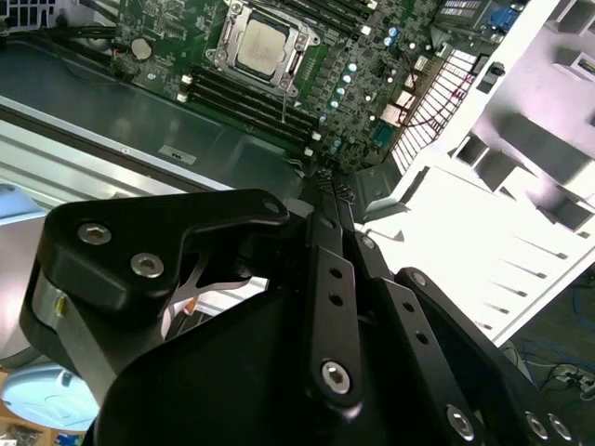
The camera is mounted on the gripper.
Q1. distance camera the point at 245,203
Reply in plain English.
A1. Looks like 10.8 centimeters.

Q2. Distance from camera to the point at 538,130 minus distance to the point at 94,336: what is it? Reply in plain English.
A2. The point at 538,130 is farther by 30.3 centimeters.

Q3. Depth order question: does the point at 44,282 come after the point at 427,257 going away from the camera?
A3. No.

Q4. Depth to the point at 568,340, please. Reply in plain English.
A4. Approximately 184.0 centimeters.

